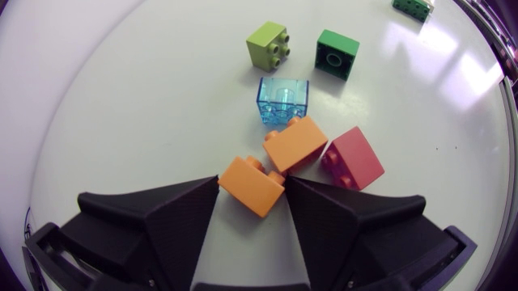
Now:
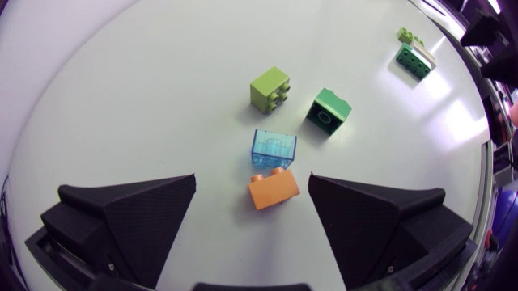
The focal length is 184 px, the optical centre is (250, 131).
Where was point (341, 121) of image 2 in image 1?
[352, 56]
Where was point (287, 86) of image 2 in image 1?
[286, 36]
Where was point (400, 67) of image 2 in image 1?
[398, 12]
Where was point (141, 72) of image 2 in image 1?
[139, 67]
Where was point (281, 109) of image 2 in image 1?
[286, 64]
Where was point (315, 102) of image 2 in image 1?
[319, 43]
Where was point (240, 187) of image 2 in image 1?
[254, 150]
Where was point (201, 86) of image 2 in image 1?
[200, 61]
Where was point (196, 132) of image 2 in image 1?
[200, 104]
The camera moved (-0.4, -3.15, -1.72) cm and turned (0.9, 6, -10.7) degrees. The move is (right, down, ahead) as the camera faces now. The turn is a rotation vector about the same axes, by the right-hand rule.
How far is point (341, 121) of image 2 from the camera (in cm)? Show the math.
Same point in image 1: (352, 56)
Lens distortion: too large to triangulate
Depth ~ 14.1 cm
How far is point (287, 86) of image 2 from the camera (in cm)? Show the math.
Same point in image 1: (286, 36)
Lens distortion: too large to triangulate
Depth ~ 15.4 cm
